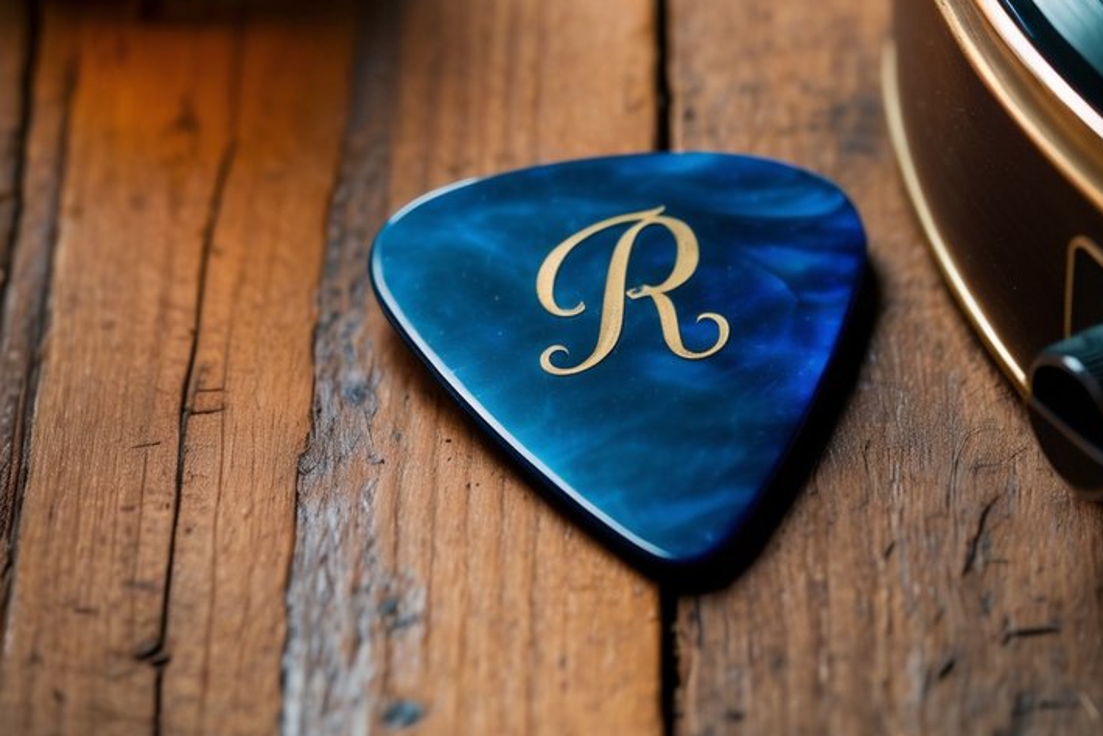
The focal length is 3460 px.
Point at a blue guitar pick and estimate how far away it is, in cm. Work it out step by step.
Location: (633, 332)
Edges: (377, 245), (815, 396)
Size in the image = √((815 - 377)² + (396 - 245)²) = 463 px
Real size ≈ 2.7 cm
Distance from the camera = focal length × real size / size in the image = 3460 × 2.7 / 463 = 20.2 cm
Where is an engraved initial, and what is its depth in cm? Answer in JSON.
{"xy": [624, 291], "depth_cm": 20.2}
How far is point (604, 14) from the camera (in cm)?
22.7
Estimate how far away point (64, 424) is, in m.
0.20
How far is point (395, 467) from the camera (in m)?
0.20
